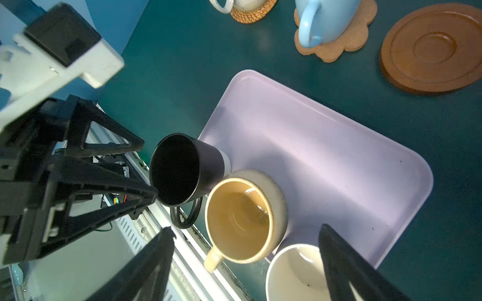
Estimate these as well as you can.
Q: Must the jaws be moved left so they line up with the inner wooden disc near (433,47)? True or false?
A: false
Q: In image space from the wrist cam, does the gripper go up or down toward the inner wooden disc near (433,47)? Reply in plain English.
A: Shift up, then it points at the inner wooden disc near (433,47).
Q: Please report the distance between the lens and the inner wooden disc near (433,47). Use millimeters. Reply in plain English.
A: Close to 215 millimetres.
